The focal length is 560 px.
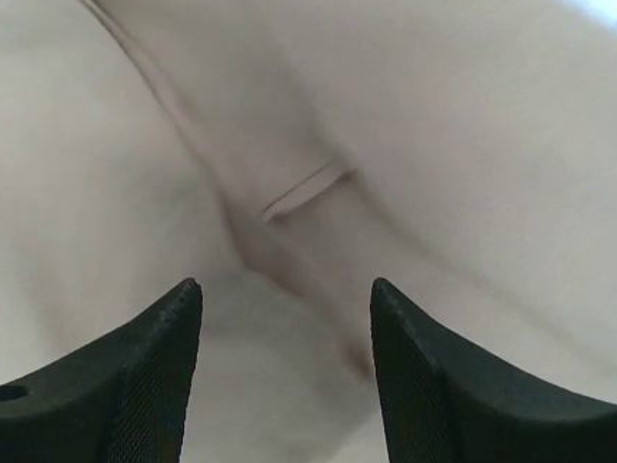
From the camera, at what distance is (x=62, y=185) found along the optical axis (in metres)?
0.173

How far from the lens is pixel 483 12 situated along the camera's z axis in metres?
0.156

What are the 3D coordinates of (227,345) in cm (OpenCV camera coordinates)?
(-2.6, 3.6, 18.0)

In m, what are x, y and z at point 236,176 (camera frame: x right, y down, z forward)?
(-0.022, -0.017, 0.167)

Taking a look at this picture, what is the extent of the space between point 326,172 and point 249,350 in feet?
0.203

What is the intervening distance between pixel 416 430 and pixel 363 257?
82 mm

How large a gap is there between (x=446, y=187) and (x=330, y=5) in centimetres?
6.2

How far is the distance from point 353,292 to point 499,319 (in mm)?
45

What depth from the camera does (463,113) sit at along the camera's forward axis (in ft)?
0.531

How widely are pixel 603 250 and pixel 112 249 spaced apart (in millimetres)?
149

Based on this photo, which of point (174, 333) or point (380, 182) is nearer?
point (174, 333)

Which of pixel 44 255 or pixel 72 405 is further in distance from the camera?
pixel 44 255

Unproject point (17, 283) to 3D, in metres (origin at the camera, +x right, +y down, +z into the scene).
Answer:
(-0.095, 0.017, 0.180)

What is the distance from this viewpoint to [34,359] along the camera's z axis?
186 millimetres

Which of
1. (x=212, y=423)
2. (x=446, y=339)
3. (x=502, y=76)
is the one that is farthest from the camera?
(x=212, y=423)

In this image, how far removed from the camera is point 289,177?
0.550 ft

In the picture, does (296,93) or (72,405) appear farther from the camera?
(296,93)

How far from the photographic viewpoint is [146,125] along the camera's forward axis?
0.166 meters

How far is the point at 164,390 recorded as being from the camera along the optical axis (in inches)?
4.11

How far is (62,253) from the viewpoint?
0.581ft

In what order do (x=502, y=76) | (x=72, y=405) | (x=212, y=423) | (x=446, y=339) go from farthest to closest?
(x=212, y=423) > (x=502, y=76) > (x=446, y=339) > (x=72, y=405)

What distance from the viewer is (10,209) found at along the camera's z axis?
17.6 centimetres
